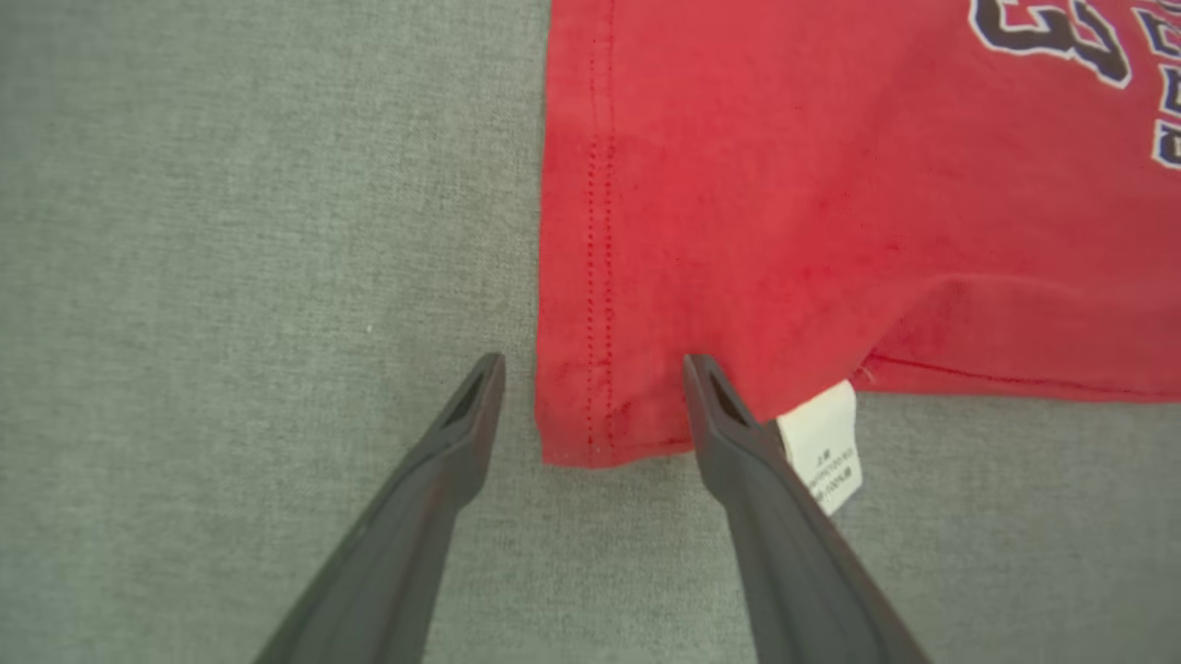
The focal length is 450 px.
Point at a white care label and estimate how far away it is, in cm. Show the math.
Pixel: (825, 444)
Endpoints: (807, 401), (857, 490)
Size in pixels = √((857 − 807)² + (490 − 401)²) = 102 px
Physical size ≈ 2.7 cm
Depth = focal length × physical size / size in pixels = 450 × 2.7 / 102 = 11.9 cm
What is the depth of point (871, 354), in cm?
11.8
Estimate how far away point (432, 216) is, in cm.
11.0
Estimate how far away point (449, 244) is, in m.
0.11
